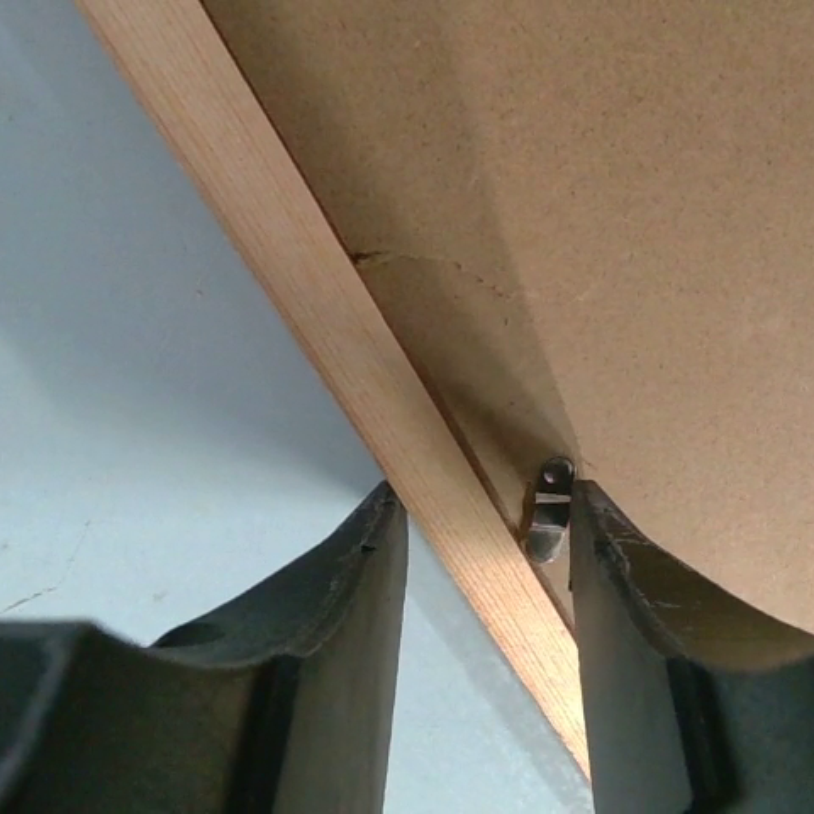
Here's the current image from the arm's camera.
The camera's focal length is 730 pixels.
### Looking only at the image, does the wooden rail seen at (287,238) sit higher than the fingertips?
Yes.

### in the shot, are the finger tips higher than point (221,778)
Yes.

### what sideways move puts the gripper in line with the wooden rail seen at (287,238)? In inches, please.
About 1.2 inches to the left.

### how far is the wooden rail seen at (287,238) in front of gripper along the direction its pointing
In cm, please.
That'd be 1.2 centimetres.

